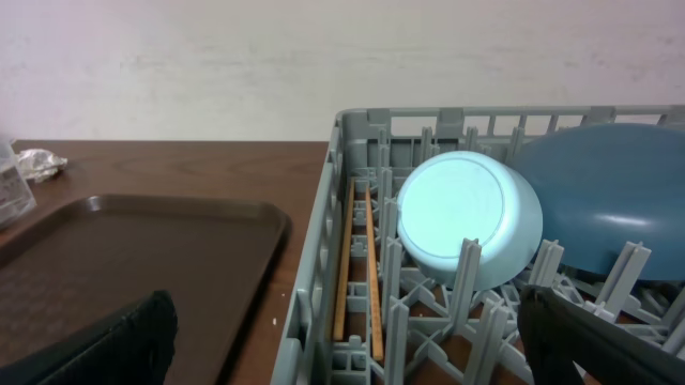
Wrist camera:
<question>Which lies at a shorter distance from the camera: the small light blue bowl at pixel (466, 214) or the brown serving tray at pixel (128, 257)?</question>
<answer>Looks like the small light blue bowl.</answer>
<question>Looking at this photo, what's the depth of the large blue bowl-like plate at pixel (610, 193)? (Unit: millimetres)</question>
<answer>266mm or so.</answer>
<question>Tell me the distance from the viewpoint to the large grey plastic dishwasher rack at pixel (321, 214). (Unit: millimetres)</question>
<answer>Roughly 255mm from the viewpoint.</answer>
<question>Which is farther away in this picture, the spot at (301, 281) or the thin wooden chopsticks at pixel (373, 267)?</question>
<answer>The thin wooden chopsticks at pixel (373, 267) is farther.</answer>
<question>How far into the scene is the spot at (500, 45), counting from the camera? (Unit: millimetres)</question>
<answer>I'd say 509mm.</answer>
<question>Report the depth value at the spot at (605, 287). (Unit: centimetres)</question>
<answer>The camera is 24.4cm from the spot at (605, 287).</answer>
